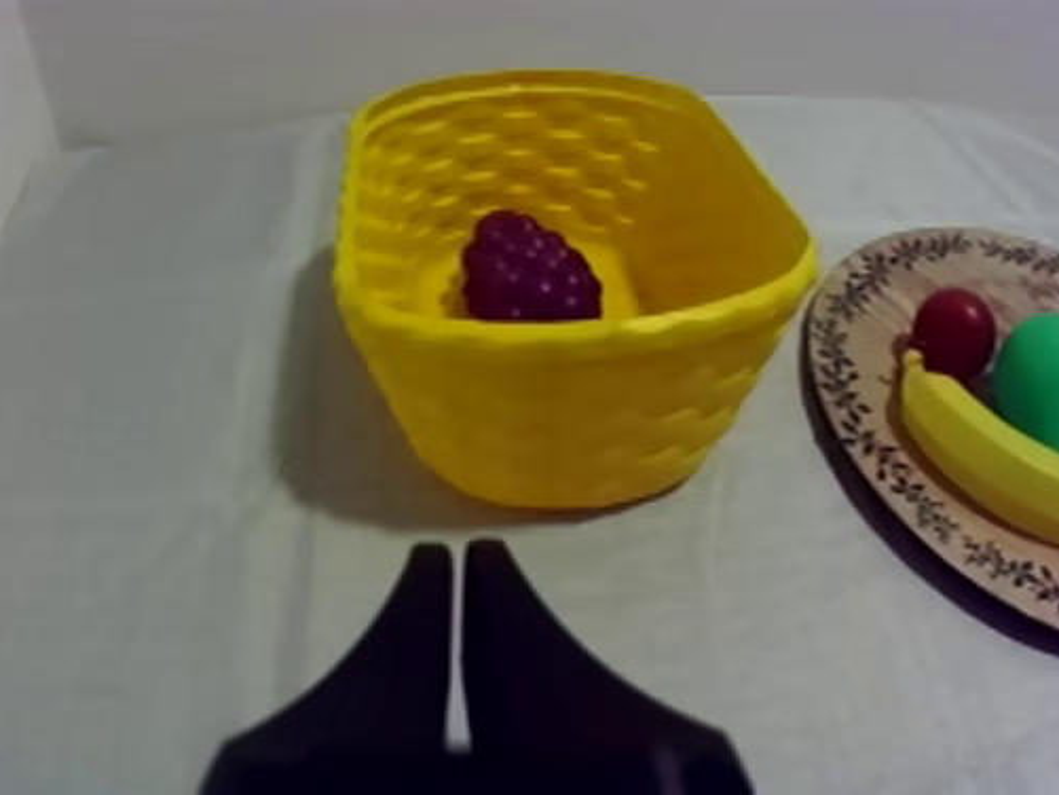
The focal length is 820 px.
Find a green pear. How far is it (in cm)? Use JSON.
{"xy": [1055, 381], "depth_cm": 31.4}
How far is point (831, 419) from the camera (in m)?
0.36
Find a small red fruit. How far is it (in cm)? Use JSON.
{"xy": [956, 330], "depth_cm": 36.1}
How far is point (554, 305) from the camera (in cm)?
38.5
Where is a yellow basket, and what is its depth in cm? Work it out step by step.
Pixel: (571, 413)
Endpoints: (332, 276), (801, 304)
Size in the image = sqrt((801 - 332)^2 + (304 - 276)^2) = 470 px
Physical size: about 17.5 cm
Distance = focal length * physical size / size in the image = 820 * 17.5 / 470 = 30.5 cm
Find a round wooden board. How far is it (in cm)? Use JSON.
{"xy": [857, 349], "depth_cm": 40.0}
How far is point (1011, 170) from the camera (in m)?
0.56
